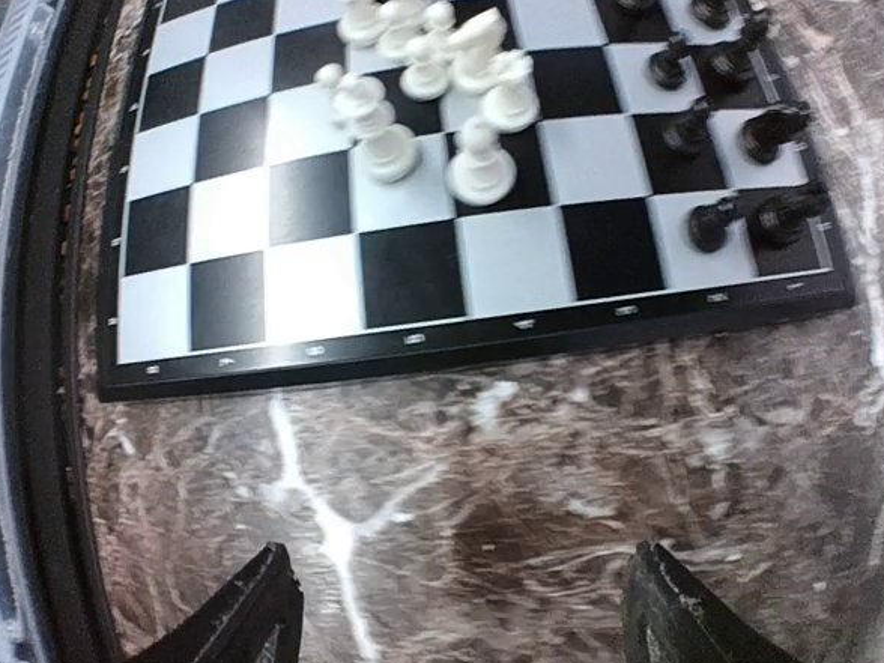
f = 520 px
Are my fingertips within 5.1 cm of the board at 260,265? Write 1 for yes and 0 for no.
0
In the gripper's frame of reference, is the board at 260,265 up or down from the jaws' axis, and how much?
up: 3.1 cm
